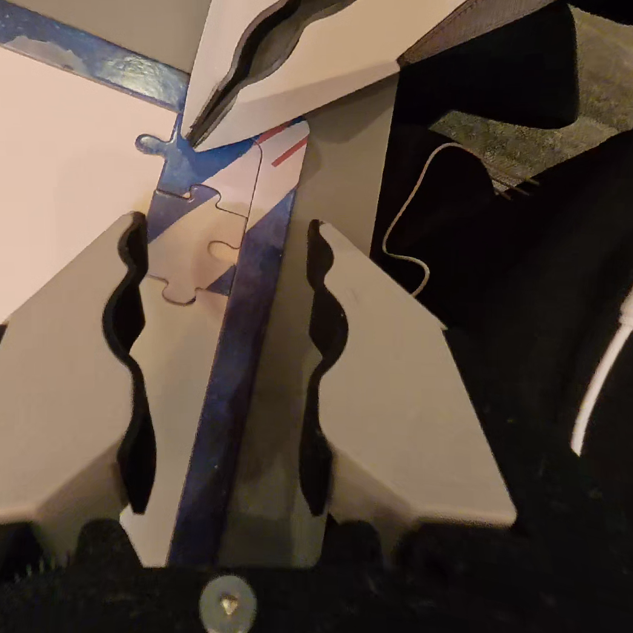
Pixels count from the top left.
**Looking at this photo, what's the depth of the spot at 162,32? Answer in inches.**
Depth: 5.9 inches.

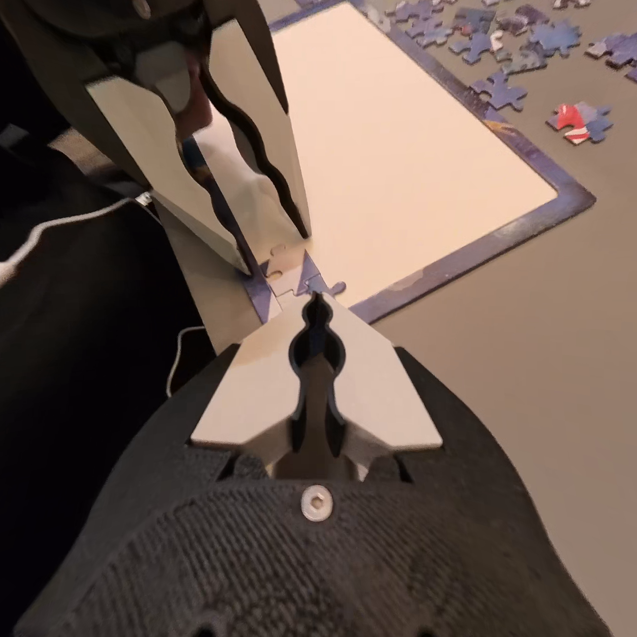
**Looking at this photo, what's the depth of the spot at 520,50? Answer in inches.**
Depth: 8.3 inches.

